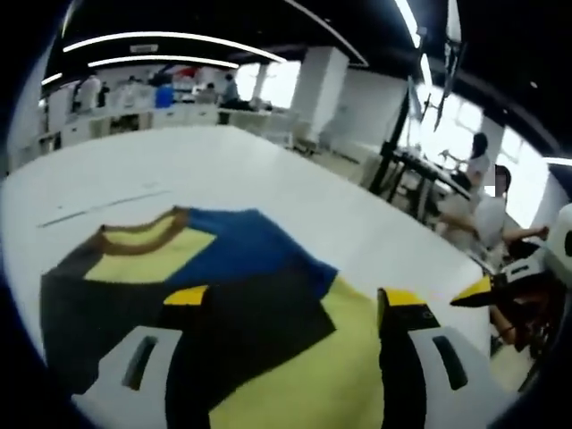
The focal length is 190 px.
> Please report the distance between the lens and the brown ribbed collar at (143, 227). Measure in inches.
7.2
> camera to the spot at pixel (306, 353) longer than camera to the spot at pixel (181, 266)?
nope
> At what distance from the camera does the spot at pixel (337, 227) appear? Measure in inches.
11.9
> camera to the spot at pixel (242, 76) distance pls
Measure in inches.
192.6
